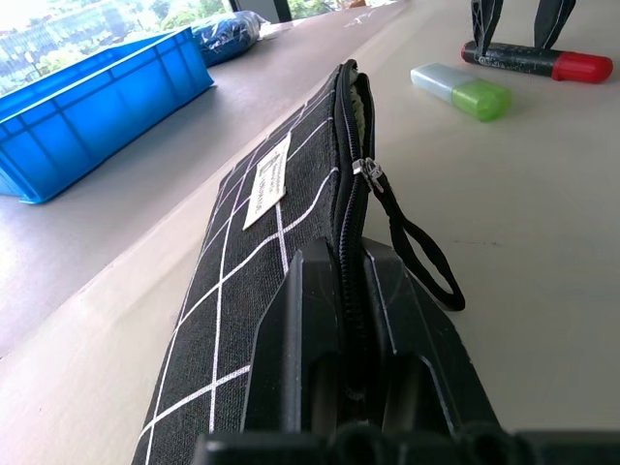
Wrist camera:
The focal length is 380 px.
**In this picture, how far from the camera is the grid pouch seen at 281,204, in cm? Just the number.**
15

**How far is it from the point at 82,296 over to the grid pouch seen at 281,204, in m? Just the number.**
0.16

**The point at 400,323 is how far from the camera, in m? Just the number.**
0.07

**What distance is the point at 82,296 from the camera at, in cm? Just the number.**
23

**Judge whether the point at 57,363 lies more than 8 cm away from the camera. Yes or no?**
Yes

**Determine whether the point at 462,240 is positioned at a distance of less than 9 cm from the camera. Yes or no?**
No

